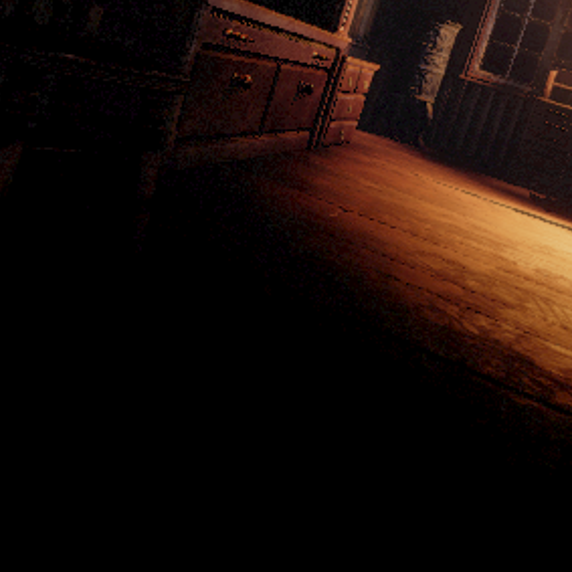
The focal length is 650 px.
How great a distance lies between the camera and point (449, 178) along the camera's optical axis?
505cm

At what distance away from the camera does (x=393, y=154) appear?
5.41 m

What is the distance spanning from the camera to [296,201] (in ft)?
9.71

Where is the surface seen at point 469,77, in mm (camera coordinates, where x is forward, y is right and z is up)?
(6474, 1973, 2217)

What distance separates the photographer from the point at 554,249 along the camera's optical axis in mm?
3653

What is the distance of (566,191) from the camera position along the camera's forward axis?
653 cm

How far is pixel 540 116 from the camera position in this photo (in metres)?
5.81

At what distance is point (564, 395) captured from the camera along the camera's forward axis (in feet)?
6.05

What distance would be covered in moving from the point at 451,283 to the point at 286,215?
28.5 inches

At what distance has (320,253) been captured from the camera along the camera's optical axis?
92.9 inches

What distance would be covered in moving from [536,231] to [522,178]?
286 cm

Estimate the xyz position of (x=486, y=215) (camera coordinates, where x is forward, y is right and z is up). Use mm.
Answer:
(4025, 1279, 463)

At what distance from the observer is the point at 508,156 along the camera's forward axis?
6645mm

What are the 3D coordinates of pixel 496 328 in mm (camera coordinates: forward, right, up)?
(2174, 701, -124)
